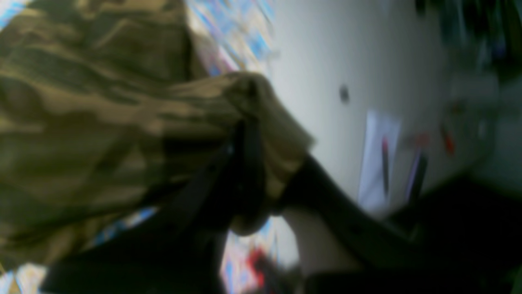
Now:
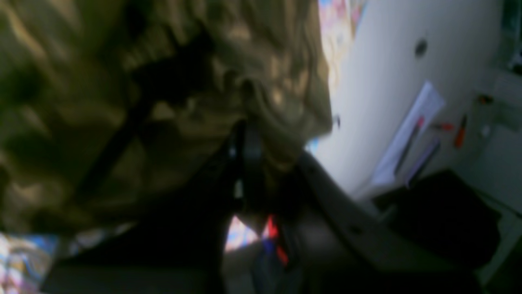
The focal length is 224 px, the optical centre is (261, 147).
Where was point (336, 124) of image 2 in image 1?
hidden
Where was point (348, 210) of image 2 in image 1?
on the gripper
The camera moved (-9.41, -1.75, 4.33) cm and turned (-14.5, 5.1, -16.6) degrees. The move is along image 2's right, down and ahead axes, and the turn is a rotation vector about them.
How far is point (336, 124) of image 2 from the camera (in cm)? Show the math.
Same point in image 1: hidden, so can't triangulate
Depth: about 29.7 cm
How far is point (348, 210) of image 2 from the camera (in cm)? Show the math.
Same point in image 1: it moves with the camera, so can't triangulate
Depth: about 6.3 cm
